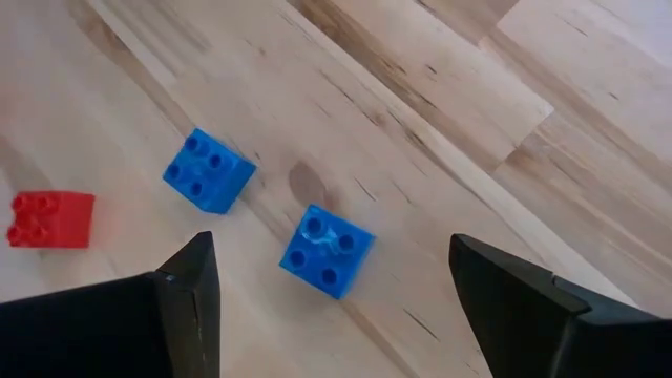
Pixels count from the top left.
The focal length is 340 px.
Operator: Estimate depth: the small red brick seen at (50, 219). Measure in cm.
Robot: Maybe 18.4 cm.
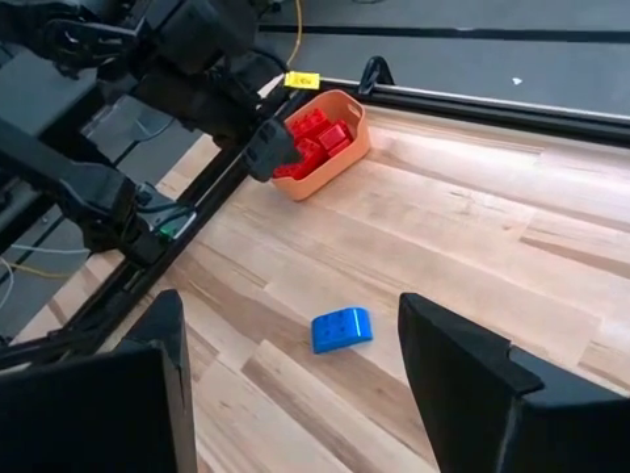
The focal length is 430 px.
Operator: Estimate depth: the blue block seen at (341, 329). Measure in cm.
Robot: Maybe 42.6 cm.
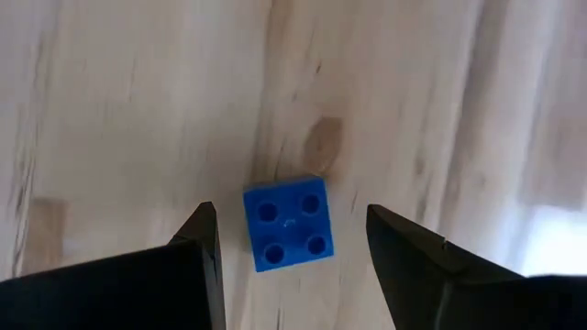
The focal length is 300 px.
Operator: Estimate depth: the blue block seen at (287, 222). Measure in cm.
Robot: Maybe 11.2 cm.
